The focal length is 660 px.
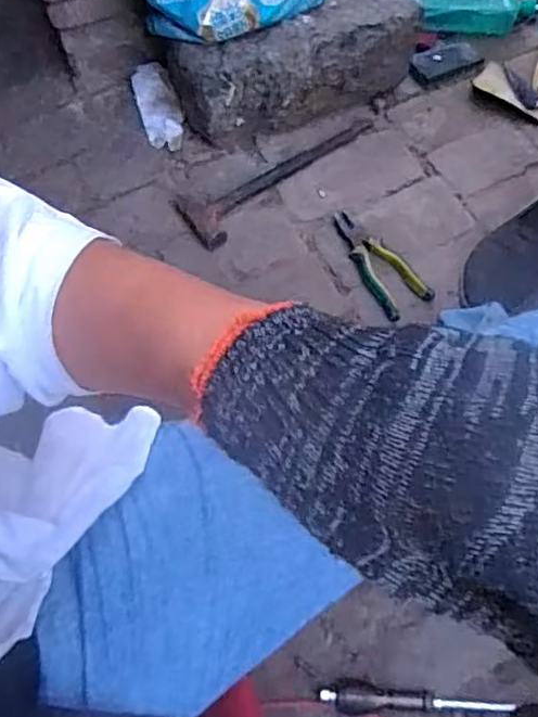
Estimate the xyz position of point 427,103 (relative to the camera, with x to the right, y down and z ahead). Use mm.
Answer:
(282, -457, 1139)

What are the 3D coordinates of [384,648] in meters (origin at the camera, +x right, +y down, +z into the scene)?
(0.127, 0.317, 0.808)

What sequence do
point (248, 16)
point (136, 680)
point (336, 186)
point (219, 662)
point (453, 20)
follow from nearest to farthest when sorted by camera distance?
point (136, 680) < point (219, 662) < point (248, 16) < point (336, 186) < point (453, 20)

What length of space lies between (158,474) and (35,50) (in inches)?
40.23

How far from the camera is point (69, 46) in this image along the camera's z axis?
1.092 metres

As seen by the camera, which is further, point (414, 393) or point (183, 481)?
point (183, 481)

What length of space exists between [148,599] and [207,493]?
9.2cm

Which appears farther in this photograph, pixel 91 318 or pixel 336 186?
pixel 336 186

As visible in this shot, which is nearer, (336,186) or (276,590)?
(276,590)

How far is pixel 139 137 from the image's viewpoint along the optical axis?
3.610 feet

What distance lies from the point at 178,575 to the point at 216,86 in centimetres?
70.0

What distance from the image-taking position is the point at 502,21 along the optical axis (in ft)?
3.936

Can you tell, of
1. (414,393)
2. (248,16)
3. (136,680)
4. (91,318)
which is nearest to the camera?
(414,393)

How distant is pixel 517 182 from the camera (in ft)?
3.531

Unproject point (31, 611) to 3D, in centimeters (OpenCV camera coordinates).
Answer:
(-14.1, 14.5, 41.2)

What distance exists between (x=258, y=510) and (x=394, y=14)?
31.12 inches

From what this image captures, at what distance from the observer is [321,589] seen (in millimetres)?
601

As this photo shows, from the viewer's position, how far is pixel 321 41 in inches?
37.97

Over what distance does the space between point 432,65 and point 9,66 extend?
809 mm

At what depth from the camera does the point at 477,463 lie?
16.7 centimetres

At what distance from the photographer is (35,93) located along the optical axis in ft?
3.795

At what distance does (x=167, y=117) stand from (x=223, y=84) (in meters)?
0.196

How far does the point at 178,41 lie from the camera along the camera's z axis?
0.965 metres
